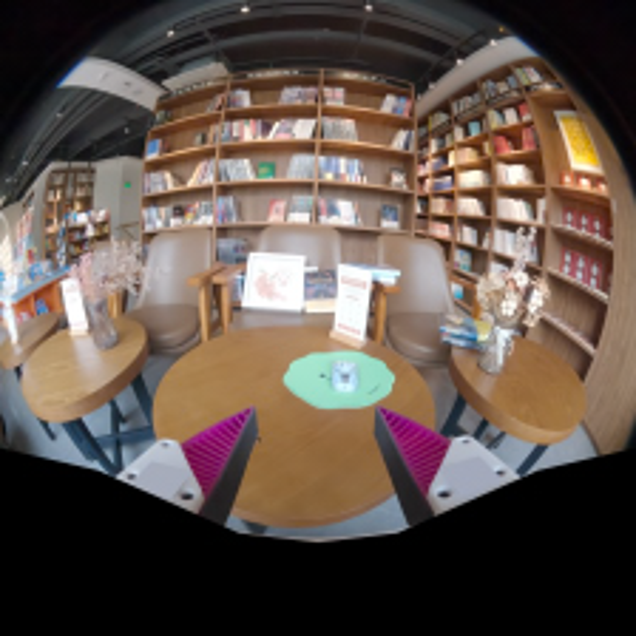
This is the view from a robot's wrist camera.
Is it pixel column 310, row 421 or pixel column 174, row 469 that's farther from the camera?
pixel column 310, row 421

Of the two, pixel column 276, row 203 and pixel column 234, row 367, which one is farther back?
pixel column 276, row 203

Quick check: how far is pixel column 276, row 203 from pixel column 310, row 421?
approximately 2182 mm

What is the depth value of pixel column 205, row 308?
approximately 1028 mm

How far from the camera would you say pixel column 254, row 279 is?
approximately 1205 mm

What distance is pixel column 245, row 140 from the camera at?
approximately 1664 mm

